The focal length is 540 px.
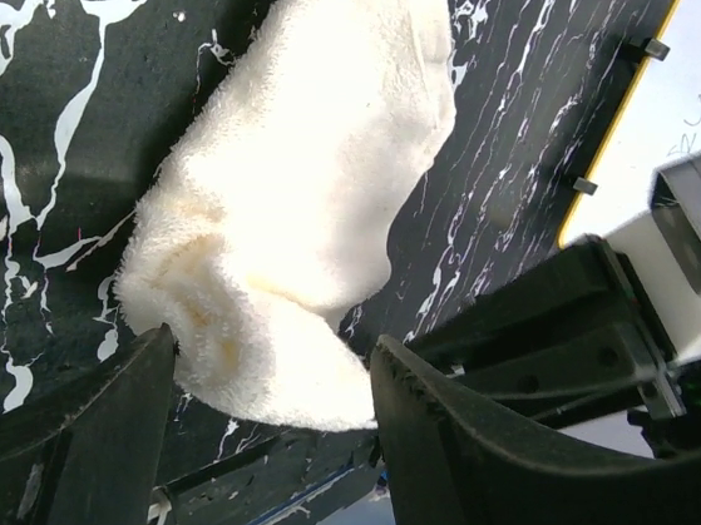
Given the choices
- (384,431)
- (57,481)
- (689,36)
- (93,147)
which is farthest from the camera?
(689,36)

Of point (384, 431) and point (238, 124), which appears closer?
point (384, 431)

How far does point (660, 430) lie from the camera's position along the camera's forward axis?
1.036 ft

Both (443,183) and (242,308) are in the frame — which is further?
(443,183)

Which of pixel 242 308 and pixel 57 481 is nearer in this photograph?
pixel 57 481

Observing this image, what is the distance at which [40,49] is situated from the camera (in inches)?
5.10

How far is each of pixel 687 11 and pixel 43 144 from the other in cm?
66.1

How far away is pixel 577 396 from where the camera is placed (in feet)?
0.797

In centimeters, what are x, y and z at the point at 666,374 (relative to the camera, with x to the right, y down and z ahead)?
(12.1, 4.3, 22.6)

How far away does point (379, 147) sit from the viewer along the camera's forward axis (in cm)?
23.4

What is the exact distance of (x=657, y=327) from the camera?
0.232 metres

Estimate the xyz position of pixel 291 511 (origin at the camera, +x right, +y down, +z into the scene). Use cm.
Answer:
(-4.7, 19.6, 42.0)

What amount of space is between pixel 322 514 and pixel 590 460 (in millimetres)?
471

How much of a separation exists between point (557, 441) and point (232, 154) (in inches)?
5.36

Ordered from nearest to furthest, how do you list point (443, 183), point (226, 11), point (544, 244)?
point (226, 11), point (443, 183), point (544, 244)

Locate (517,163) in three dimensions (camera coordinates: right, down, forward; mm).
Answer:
(143, -86, 495)

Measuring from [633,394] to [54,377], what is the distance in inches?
9.04

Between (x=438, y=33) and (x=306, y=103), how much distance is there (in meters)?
0.063

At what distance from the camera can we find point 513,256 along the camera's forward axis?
63.0 centimetres

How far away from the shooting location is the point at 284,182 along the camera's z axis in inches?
7.97

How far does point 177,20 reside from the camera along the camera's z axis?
0.160 m

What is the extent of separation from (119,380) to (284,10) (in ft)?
0.419

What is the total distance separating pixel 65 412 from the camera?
8.1 centimetres
